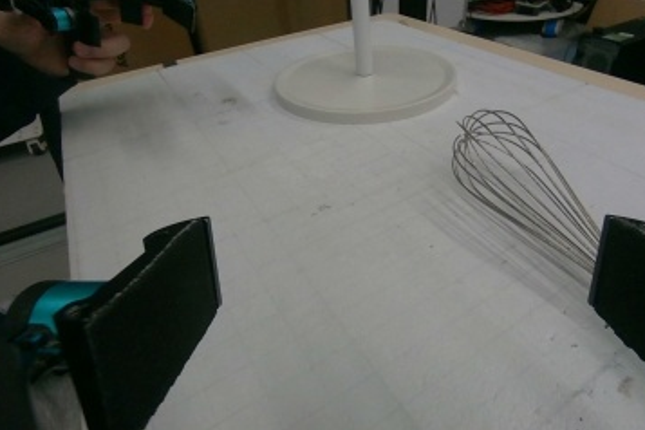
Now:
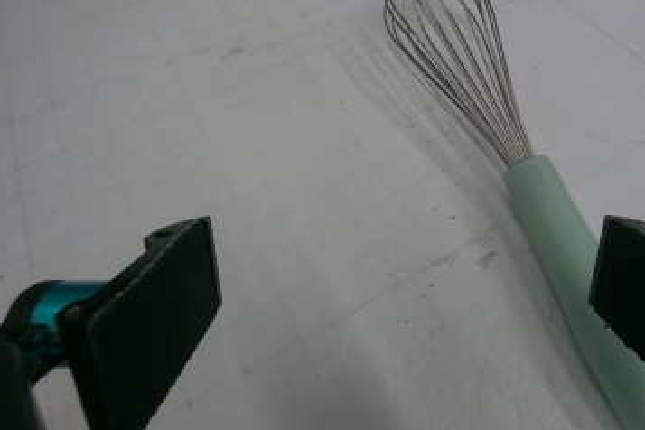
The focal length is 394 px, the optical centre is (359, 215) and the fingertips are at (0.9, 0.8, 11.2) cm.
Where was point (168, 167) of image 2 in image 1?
[283, 315]
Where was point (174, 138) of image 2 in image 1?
[283, 287]
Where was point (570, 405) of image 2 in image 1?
out of view
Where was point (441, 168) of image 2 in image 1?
[545, 299]
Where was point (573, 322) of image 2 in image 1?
out of view
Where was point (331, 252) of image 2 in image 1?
[467, 390]
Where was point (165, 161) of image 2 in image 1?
[278, 309]
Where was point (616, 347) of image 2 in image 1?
out of view
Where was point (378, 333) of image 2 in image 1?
out of view
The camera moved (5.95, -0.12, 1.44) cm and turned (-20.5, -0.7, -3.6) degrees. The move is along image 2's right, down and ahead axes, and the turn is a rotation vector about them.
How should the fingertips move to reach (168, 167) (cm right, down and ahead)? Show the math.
Match in image 1: (283, 315)
Lens distortion: small
Corrected for the turn = (283, 315) rotated by (20.5, 0.7, 3.6) degrees = (288, 167)
Parallax in x = 288 - 168 = 120 px
Pixels from centre = 288 - 359 = -71 px
Depth = (focal length * move right - pixels from centre * move ahead) / parallax = (394 * 5.95 - (-71) * 1.44) / 120 = (2344.3 - (-102.24)) / 120 = 2446.54 / 120 = 20.4 cm
Right of the camera = (x - centre x) * depth / focal length = (168 - 359) * 20.4 / 394 = -9.9 cm
Down from the camera = (y - centre y) * depth / focal length = (167 - 215) * 20.4 / 394 = -2.5 cm
From the fingertips = (right, down, depth) - fingertips = (-9.9, -2.5, 20.4) - (0.9, 0.8, 11.2) = (-10.8, -3.3, 9.2) cm
Would the fingertips close on that exact spot? no
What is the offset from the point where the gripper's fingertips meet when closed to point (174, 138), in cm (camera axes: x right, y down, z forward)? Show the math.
Match in image 1: (283, 287)
Lens distortion: small
Corrected for the turn = (283, 287) rotated by (20.5, 0.7, 3.6) degrees = (288, 140)
Parallax in x = 288 - 174 = 114 px
Pixels from centre = 288 - 359 = -71 px
Depth = (focal length * move right - pixels from centre * move ahead) / parallax = (394 * 5.95 - (-71) * 1.44) / 114 = (2344.3 - (-102.24)) / 114 = 2446.54 / 114 = 21.5 cm
Right of the camera: about -10.2 cm
Down from the camera: about -4.3 cm
From the fingertips = (right, down, depth) - fingertips = (-10.2, -4.3, 21.5) - (0.9, 0.8, 11.2) = (-11.1, -5.1, 10.3) cm
Would the fingertips close on that exact spot? no
